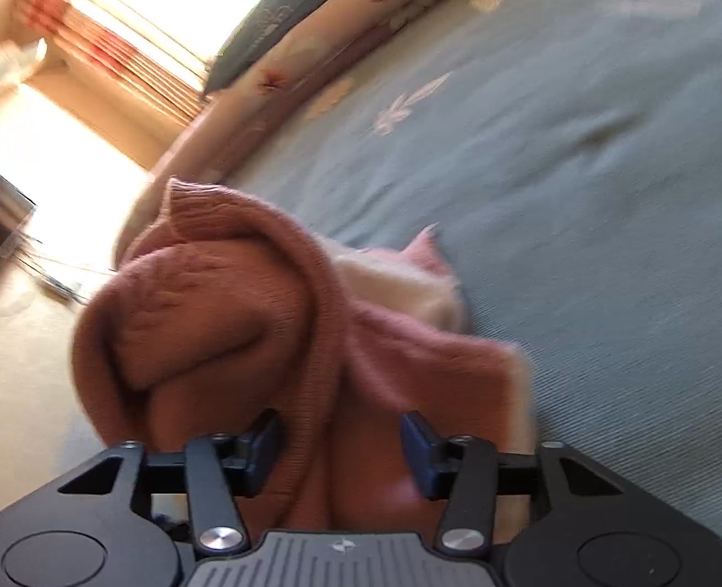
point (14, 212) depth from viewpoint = 144.0 centimetres
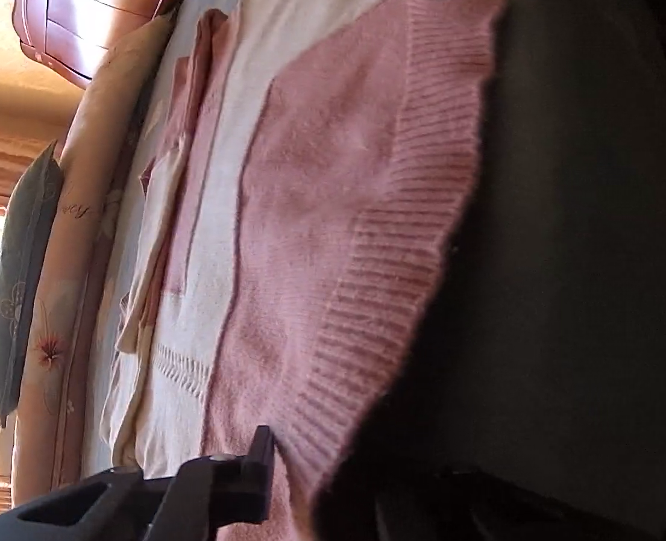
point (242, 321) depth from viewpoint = 21.9 centimetres
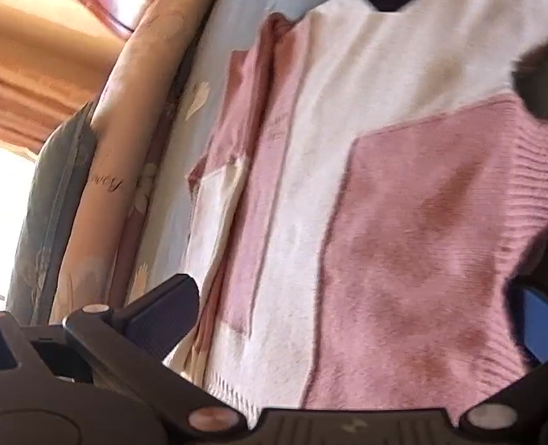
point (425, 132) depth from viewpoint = 21.7 centimetres
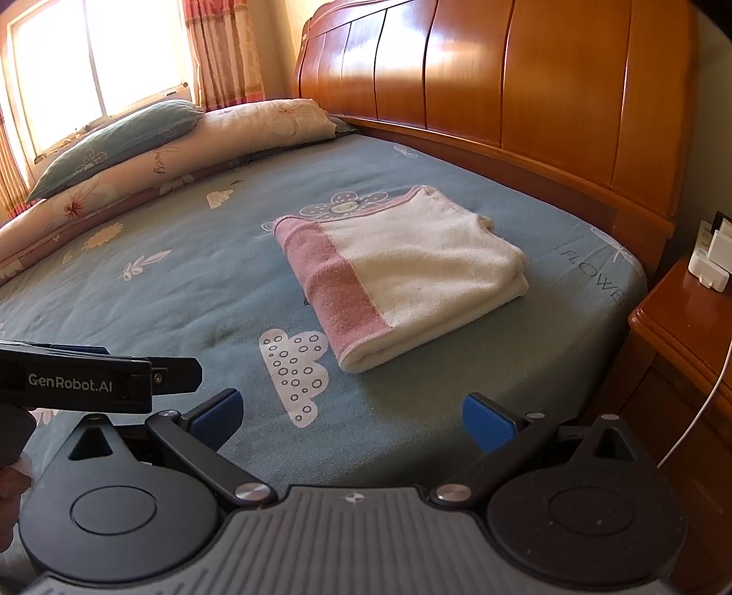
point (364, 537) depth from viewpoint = 4.5 centimetres
